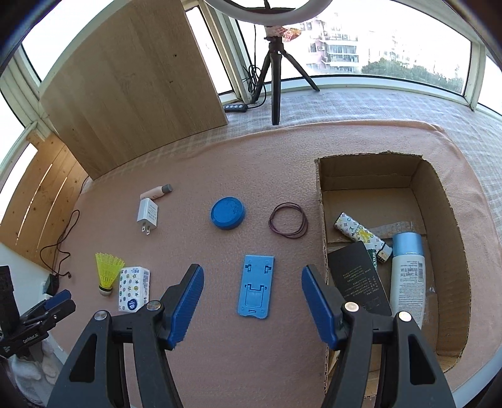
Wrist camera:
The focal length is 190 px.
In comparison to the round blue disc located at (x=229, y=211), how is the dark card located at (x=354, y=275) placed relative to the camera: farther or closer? Closer.
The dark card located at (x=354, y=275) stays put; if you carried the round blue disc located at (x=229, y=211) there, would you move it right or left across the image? Right.
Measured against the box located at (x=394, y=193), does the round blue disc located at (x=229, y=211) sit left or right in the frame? Left.
